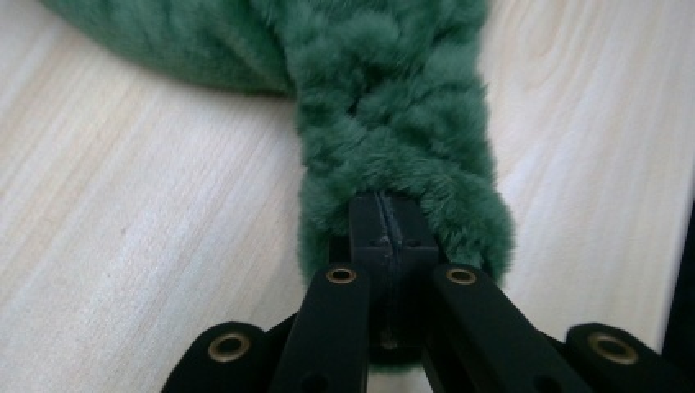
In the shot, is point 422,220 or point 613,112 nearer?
point 422,220

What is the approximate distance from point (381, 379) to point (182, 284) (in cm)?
6.4

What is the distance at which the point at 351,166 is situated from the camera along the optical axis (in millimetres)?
94

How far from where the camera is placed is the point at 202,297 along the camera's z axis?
10.7 cm

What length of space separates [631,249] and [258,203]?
12.8 cm

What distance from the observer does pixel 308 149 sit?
0.314 feet

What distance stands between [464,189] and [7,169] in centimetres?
13.7

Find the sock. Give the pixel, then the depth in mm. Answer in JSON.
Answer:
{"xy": [394, 115], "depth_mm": 97}

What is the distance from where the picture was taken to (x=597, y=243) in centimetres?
12.1

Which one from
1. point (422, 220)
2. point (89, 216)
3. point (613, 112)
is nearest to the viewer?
point (422, 220)

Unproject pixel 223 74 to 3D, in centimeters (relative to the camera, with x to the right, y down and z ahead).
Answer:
(-4.1, -4.0, 11.6)

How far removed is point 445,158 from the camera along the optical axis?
96mm

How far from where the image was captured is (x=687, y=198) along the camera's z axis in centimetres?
12.7

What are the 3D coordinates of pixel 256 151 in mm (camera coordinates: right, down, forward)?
(-30, -15, 118)

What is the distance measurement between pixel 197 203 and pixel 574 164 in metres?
0.131

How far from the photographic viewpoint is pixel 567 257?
119 millimetres

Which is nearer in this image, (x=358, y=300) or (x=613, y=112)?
(x=358, y=300)

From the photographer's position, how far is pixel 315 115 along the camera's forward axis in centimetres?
9.6
